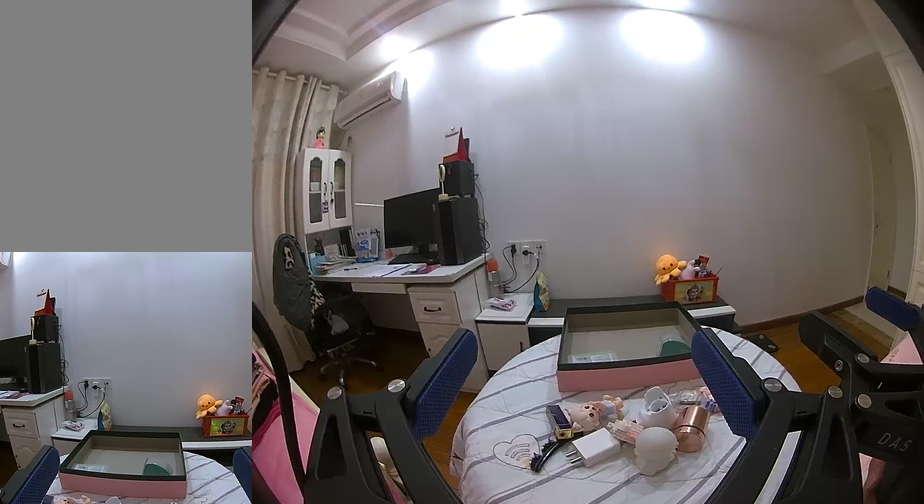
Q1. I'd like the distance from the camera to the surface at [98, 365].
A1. 1.62 m.

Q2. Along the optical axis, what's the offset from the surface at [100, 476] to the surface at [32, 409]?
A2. The surface at [32, 409] sits 0.81 m further back.

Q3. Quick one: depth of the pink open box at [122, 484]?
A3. I'd estimate 0.38 m.

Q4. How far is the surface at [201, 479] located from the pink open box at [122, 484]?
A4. Approximately 0.18 m.

